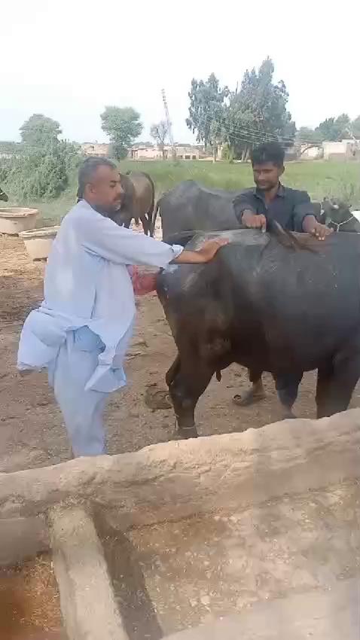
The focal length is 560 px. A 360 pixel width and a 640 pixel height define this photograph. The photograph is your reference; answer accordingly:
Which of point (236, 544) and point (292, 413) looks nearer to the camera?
point (236, 544)

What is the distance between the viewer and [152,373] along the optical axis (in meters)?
4.38

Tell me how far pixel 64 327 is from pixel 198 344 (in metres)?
0.88

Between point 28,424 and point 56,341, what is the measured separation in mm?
1483

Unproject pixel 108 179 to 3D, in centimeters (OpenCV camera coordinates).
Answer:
(-29, -57, 226)

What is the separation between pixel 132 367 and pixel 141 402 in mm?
625

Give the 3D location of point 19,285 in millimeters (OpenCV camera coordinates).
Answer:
(-1994, -427, 6988)

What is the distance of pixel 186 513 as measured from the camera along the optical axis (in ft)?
7.58

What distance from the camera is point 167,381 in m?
3.32

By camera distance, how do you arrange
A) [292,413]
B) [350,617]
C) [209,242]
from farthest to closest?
[292,413] → [209,242] → [350,617]

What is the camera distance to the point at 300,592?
2.05 metres

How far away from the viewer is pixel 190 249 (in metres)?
2.89

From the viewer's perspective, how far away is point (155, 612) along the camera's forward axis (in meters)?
1.94

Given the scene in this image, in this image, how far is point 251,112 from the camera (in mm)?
8453

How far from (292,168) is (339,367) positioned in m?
4.15

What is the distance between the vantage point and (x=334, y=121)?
867 centimetres

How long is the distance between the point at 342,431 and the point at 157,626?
111 centimetres

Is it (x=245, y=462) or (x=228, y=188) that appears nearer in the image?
(x=245, y=462)

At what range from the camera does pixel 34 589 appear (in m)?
2.00

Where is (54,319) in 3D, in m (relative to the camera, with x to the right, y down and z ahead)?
(-0.52, 0.00, 2.31)

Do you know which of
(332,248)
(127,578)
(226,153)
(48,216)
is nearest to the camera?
(127,578)

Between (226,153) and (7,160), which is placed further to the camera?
(7,160)

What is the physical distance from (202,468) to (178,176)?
8258mm
